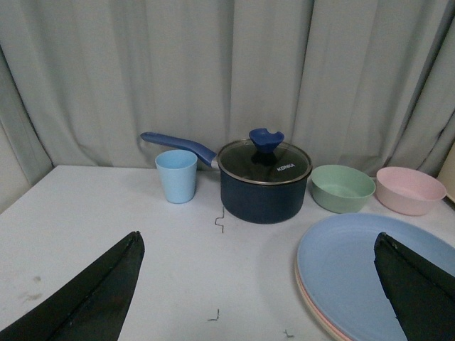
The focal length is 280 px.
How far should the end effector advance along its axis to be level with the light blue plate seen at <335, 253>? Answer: 231 millimeters
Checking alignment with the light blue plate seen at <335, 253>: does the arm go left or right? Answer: right
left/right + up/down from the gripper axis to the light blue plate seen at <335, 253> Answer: right 155 millimeters; down 247 millimeters
